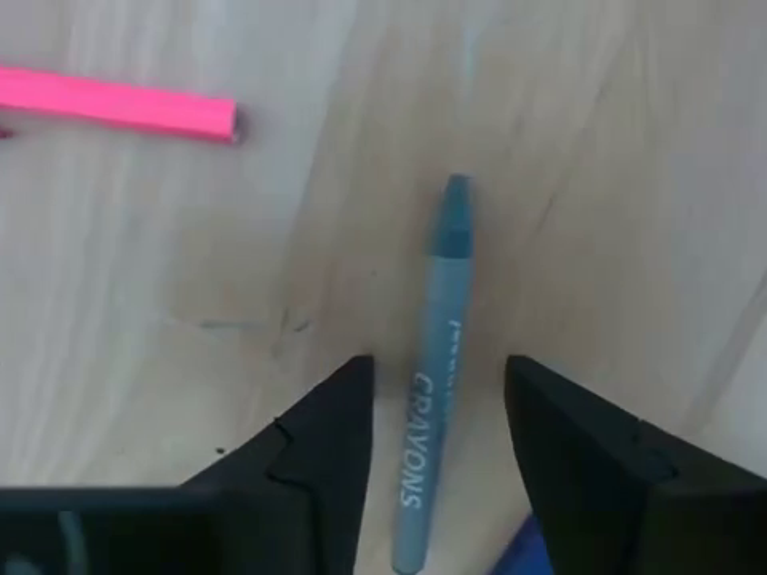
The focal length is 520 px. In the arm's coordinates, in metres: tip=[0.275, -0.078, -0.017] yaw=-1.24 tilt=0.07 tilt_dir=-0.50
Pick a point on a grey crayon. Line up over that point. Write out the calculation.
Grey crayon: pixel (430, 382)
Going straight down, the gripper lands at: (441, 382)
Offset right in the image ~ -0.003 m
Offset up in the image ~ 0.005 m
Image right, in the arm's axes = (cos(yaw), sin(yaw)) = (cos(-1.24), sin(-1.24)) = (0.325, -0.946)
Image up, in the arm's axes = (-sin(yaw), cos(yaw)) = (0.946, 0.325)
Move = offset right * image right + offset up * image up = -0.003 * (0.325, -0.946) + 0.005 * (0.946, 0.325) = (0.004, 0.004) m
Target = tip + move = (0.275, -0.078) + (0.004, 0.004) = (0.279, -0.074) m
Length of the move = sqrt(0.004**2 + 0.004**2) = 0.006 m
Lined up before the move (within 0.02 m)? 0.006 < 0.02, so yes
